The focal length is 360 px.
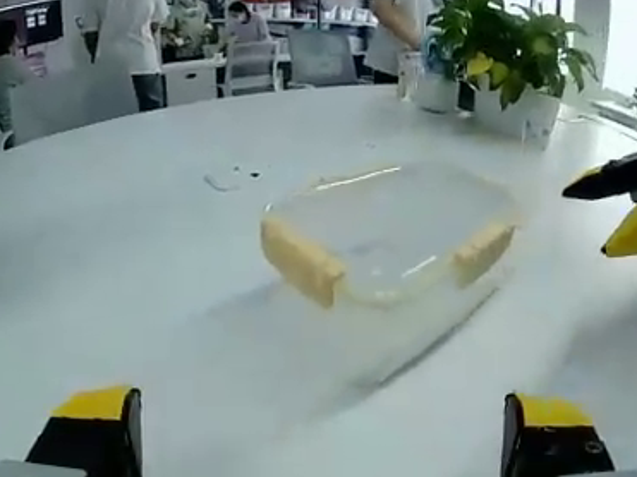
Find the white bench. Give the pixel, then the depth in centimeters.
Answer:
(90, 301), 24.0 centimeters

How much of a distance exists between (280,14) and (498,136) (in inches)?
197.33

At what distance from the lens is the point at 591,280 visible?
266 mm

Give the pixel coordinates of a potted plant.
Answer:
[512,52]

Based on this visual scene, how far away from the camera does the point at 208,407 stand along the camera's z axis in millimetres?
176

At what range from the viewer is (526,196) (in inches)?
16.48

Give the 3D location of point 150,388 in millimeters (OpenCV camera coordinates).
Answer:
(-97, 87, 182)

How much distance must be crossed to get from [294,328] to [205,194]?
23.0 cm

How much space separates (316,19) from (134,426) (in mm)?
4852

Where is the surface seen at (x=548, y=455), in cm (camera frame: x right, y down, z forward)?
(5.3, 5.2, 6.2)

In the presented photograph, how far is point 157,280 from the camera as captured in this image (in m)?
0.267

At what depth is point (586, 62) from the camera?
542mm

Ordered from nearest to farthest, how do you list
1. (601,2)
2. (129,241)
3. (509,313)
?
(509,313) < (129,241) < (601,2)

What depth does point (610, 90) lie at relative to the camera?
3680 mm

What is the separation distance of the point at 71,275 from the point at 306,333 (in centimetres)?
21.4

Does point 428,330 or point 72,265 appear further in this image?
point 72,265

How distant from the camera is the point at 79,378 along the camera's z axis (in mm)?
180

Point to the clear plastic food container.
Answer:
(387, 237)

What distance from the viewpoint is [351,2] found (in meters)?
4.356

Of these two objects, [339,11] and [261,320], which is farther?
[339,11]
